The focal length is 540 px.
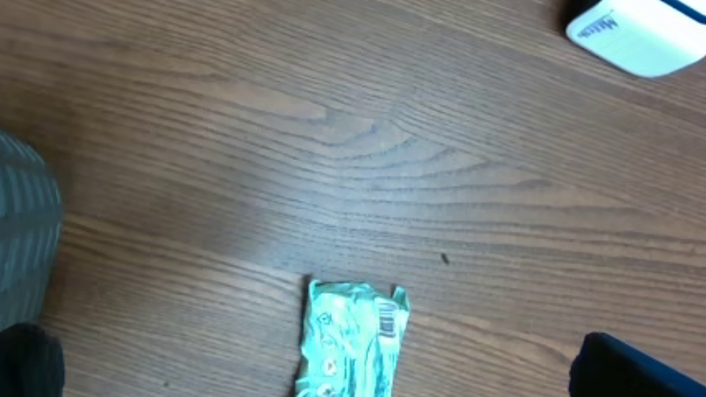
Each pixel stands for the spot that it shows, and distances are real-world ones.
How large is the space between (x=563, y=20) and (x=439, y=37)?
10.7 centimetres

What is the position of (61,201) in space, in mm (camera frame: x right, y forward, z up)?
(-199, 352, -3)

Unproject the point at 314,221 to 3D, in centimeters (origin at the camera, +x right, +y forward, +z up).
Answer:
(-2.9, 39.3, -1.7)

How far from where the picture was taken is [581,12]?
0.406m

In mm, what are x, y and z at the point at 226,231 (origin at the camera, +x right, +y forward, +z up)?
(-90, 379, -23)

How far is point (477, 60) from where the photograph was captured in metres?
0.420

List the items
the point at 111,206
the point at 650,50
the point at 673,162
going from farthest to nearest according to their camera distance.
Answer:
1. the point at 673,162
2. the point at 650,50
3. the point at 111,206

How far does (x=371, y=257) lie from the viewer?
15.90 inches

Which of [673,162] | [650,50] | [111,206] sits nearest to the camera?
[111,206]

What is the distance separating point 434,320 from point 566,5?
272 millimetres

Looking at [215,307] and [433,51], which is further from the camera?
[433,51]

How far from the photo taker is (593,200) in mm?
446

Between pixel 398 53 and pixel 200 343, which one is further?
pixel 398 53

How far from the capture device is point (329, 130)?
15.53 inches

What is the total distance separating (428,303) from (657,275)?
0.198 meters

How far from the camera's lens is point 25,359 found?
8.5 cm

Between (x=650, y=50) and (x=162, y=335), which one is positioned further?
(x=650, y=50)

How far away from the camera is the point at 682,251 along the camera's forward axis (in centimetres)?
46.6

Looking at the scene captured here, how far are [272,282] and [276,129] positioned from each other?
0.111m

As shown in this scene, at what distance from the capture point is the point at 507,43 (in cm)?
42.5

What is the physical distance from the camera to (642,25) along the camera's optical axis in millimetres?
381

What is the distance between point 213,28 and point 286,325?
22.1cm

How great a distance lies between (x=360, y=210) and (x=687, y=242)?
0.920 ft
